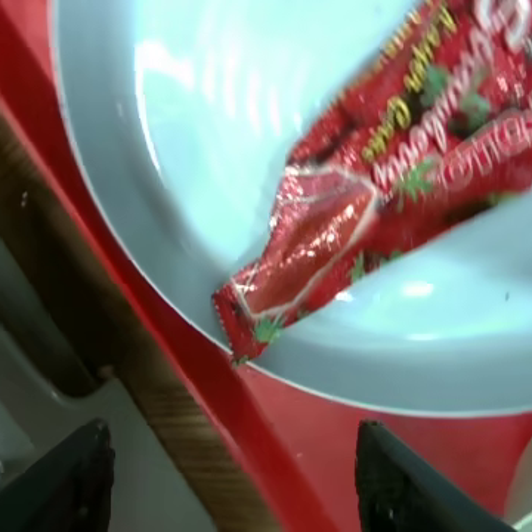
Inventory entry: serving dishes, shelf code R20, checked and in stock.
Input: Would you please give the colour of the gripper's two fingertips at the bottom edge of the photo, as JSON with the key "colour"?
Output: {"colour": "black"}
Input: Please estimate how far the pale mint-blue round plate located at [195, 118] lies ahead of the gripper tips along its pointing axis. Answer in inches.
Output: 3.3 inches
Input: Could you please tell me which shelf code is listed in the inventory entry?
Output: The shelf code listed is R20.
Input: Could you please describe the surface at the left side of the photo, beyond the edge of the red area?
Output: It looks like a brown wooden surface with a visible grain.
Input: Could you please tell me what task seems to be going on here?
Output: Possibly picking up or placing a wrapper
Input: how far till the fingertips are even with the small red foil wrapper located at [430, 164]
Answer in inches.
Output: 1.6 inches
